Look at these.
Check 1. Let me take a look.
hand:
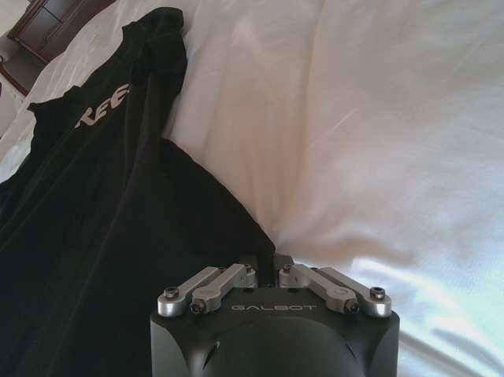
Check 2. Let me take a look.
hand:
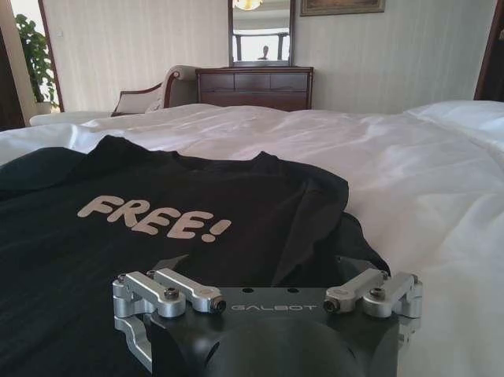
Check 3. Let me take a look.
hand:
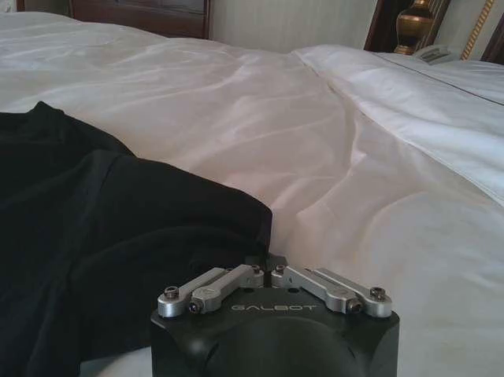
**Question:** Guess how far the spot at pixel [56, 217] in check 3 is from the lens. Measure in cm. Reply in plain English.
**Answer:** 22.2 cm, roughly.

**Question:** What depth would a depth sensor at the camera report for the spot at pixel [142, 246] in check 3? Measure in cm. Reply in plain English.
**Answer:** About 19.7 cm from the camera.

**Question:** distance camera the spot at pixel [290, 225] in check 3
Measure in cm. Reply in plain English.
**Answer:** 24.6 cm.

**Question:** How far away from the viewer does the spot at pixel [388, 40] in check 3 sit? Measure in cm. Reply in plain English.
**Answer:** 290.9 cm or so.

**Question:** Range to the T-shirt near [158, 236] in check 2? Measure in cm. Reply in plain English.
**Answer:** Somewhere near 31.3 cm.

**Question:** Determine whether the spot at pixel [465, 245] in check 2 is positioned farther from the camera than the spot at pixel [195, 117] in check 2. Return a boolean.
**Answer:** False

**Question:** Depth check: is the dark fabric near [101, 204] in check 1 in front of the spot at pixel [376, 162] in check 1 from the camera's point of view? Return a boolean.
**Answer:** False

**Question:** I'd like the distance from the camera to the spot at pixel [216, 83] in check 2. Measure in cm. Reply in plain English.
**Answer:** 299.7 cm, roughly.

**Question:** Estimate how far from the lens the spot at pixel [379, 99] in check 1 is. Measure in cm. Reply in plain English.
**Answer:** Its depth is about 20.0 cm.

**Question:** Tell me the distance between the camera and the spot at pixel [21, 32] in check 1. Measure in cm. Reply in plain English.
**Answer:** 250.9 cm, roughly.

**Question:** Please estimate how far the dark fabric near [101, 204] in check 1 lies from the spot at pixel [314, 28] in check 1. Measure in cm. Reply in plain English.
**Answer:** I'd say 29.2 cm.

